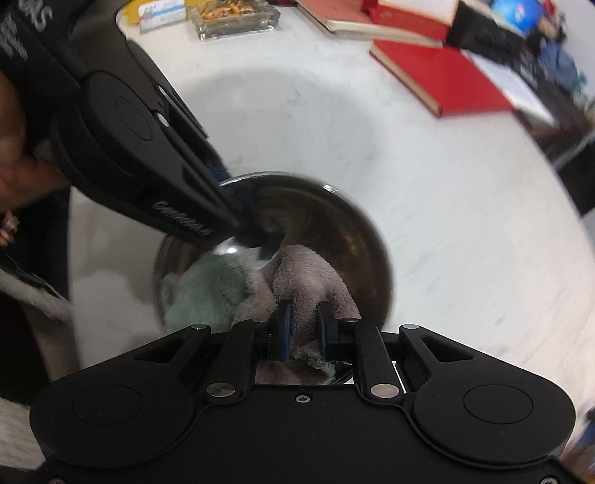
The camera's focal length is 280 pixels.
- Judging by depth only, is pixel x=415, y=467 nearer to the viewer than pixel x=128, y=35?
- Yes.
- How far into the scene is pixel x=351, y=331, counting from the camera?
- 3.8 inches.
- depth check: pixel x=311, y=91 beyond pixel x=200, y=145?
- Yes.
